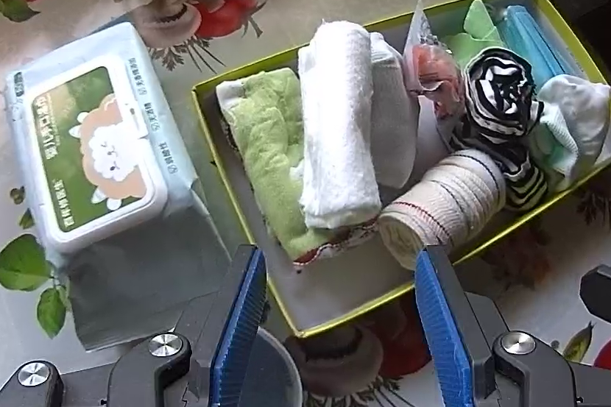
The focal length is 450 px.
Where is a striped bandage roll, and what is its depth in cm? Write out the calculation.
Location: (447, 198)
Edges: (419, 180), (472, 241)
Span in pixels = √((472 − 419)² + (241 − 180)²) = 81 px
Physical span ≈ 4.5 cm
Depth = focal length × physical span / span in pixels = 450 × 4.5 / 81 = 25.0 cm
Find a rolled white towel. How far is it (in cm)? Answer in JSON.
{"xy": [340, 127], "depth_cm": 21.1}
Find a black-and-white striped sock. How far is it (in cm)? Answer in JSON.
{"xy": [502, 98], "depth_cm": 25.4}
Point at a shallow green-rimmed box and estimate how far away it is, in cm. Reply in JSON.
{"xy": [237, 140], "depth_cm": 24.4}
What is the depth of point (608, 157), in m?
0.311
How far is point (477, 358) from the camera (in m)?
0.076
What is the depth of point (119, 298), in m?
0.197
